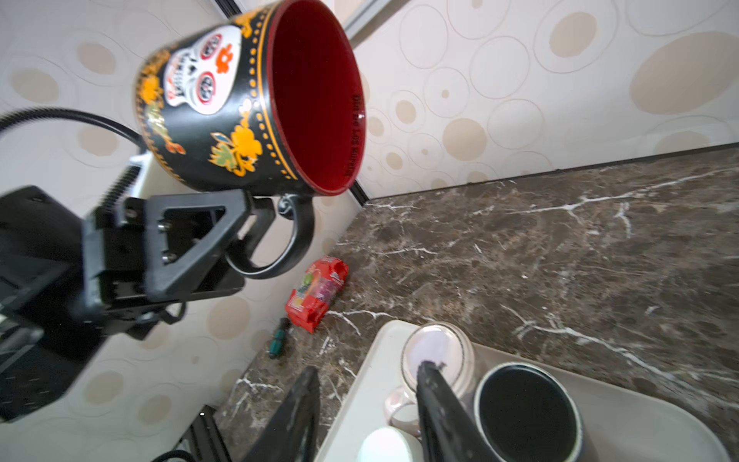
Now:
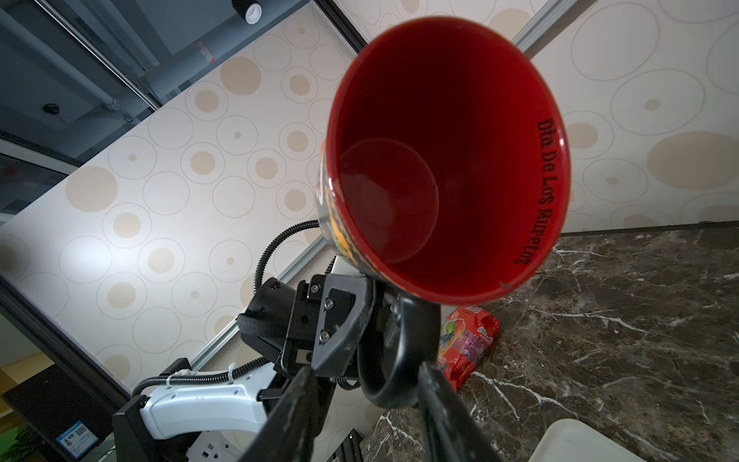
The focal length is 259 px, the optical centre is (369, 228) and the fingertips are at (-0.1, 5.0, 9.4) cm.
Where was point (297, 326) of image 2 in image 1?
[116, 257]
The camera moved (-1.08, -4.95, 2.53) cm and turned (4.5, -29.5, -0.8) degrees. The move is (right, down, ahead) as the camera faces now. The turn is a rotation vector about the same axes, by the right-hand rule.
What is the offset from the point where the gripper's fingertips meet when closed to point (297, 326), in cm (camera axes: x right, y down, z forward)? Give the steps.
Same point in image 1: (116, 257)
Lens distortion: small, but non-square pixels can throw off triangulation
Depth: about 19.7 cm
Right of the camera: about -5.4 cm
Down from the camera: about 7.0 cm
Offset = (right, down, depth) - fingertips = (-5.4, 7.0, 19.7) - (-0.1, 5.0, 9.4) = (-5.3, 2.0, 10.3) cm
Would the fingertips close on that exact spot? no
